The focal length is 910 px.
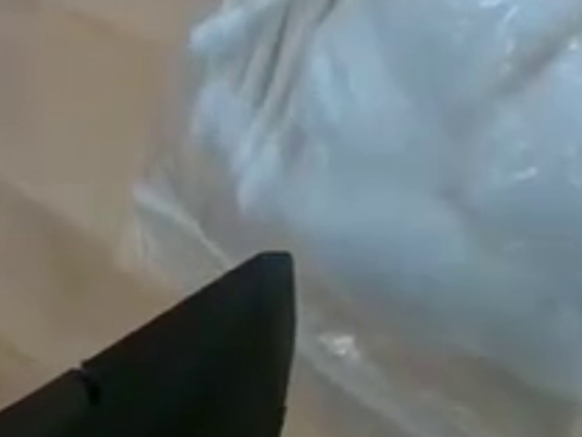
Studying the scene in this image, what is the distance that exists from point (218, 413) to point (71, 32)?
0.121 metres

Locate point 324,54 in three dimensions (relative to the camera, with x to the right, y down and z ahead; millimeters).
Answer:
(4, -21, 115)

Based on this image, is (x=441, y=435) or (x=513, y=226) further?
(x=441, y=435)

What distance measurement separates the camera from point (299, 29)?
121mm

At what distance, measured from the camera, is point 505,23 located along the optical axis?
90mm

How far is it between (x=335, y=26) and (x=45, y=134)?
0.343ft

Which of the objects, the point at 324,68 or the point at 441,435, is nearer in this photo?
the point at 324,68

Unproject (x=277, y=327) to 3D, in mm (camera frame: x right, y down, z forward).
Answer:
(-1, 11, 97)

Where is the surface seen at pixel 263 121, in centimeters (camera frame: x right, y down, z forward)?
(-0.3, -1.4, 12.9)

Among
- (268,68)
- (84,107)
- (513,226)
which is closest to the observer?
(513,226)

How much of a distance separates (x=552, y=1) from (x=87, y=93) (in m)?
0.119

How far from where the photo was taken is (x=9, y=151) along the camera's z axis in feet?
0.698

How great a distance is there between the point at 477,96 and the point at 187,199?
0.255ft

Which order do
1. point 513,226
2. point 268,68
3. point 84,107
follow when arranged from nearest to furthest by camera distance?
point 513,226 < point 268,68 < point 84,107

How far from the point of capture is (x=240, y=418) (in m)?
0.088

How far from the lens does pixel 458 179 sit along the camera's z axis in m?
0.100

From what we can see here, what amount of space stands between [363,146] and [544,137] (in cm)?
2.7

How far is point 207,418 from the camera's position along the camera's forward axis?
0.079 m

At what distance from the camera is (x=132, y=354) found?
82 millimetres

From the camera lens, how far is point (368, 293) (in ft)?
0.384

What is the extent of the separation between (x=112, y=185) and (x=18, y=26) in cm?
3.9

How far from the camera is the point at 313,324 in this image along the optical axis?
5.76 inches

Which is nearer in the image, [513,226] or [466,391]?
[513,226]
